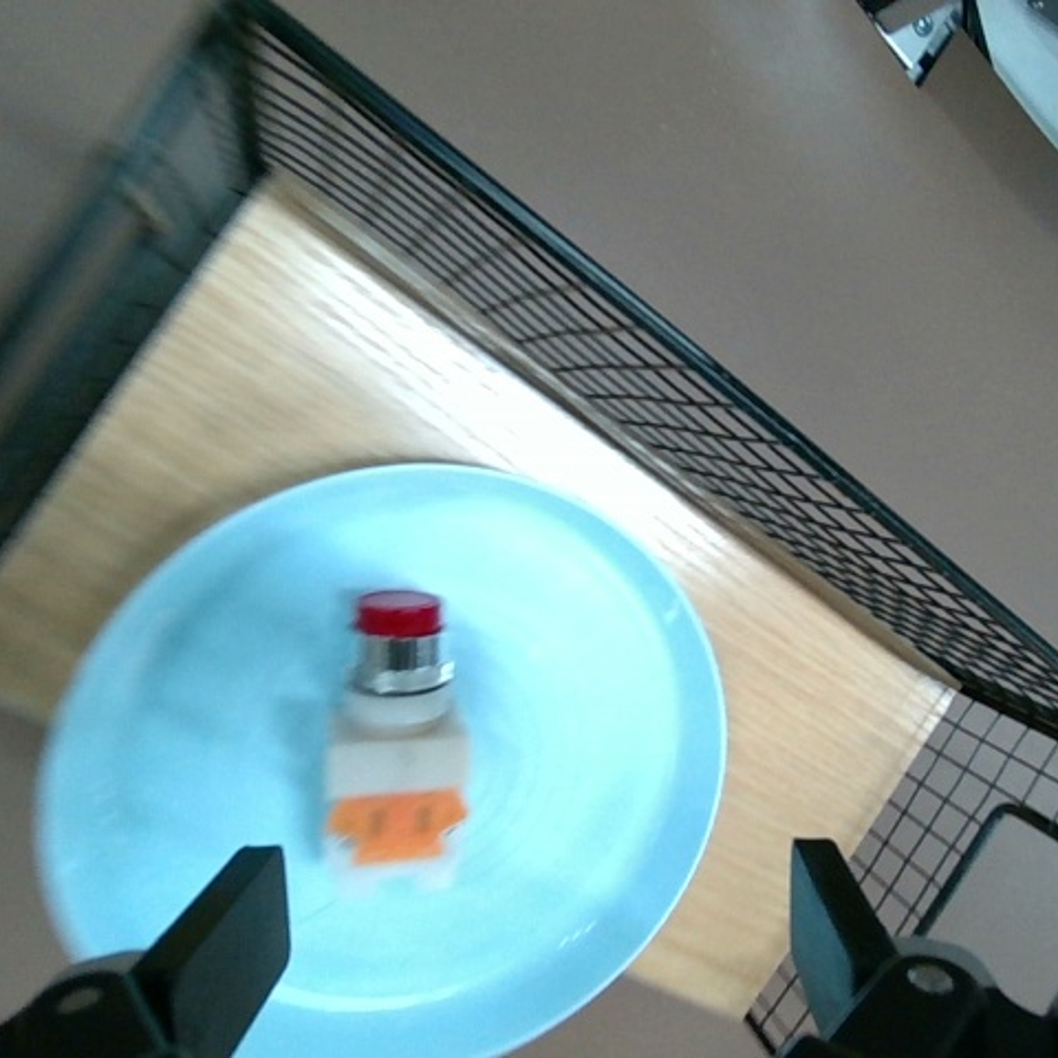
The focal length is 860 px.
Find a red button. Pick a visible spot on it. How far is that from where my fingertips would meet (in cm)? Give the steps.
Where the fingertips would meet: at (544, 861), depth ≈ 16.4 cm
Red button: at (397, 616), depth ≈ 24.7 cm
Forward = object depth − fingertip depth = 24.7 − 16.4 = 8.3 cm
Right of the fingertips ≈ -4.7 cm
Down from the fingertips ≈ -4.0 cm
Total distance = √(forward² + right² + down²) = √(8.3² + (-4.7)² + (-4.0)²) = 10.3 cm
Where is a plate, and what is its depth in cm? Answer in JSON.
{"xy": [186, 743], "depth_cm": 25.1}
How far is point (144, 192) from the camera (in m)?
0.261
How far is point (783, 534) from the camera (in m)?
0.315
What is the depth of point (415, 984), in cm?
28.3
